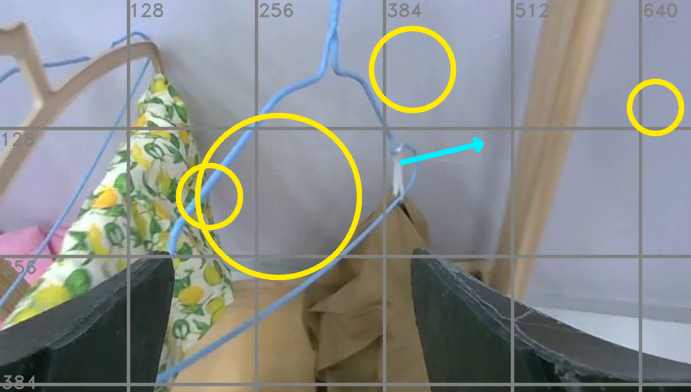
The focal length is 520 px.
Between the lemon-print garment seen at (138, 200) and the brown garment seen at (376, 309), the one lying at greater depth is the brown garment.
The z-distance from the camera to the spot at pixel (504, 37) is 45.3 centimeters.
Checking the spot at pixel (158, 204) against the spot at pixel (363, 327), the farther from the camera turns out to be the spot at pixel (363, 327).
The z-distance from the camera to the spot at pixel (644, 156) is 52.5 centimeters.
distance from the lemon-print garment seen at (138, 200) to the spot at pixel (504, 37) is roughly 33.3 centimeters
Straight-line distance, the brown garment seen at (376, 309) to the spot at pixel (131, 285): 42.6 centimeters.
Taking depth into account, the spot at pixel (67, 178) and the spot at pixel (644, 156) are 72.2 centimeters apart.
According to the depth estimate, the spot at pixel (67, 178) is 71.7 centimeters from the camera.
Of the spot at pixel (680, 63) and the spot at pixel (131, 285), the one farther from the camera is the spot at pixel (680, 63).
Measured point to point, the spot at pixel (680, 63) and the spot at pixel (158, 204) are 44.0 centimeters apart.
